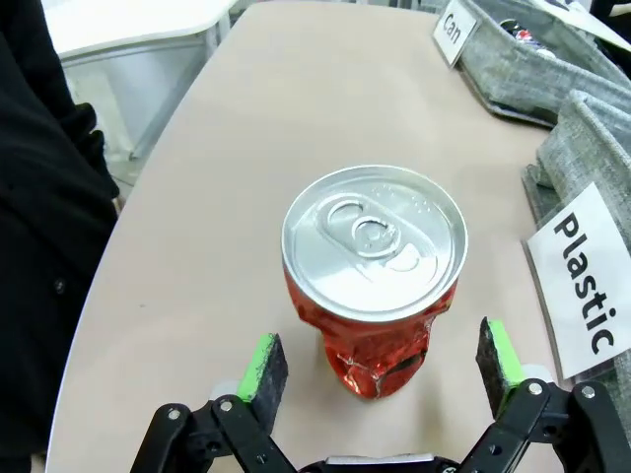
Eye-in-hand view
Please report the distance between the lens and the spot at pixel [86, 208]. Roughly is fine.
30 cm
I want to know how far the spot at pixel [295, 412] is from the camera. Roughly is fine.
18 cm
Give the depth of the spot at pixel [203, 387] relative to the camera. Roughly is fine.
18 cm
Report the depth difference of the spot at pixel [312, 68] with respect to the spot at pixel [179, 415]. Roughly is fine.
30 cm
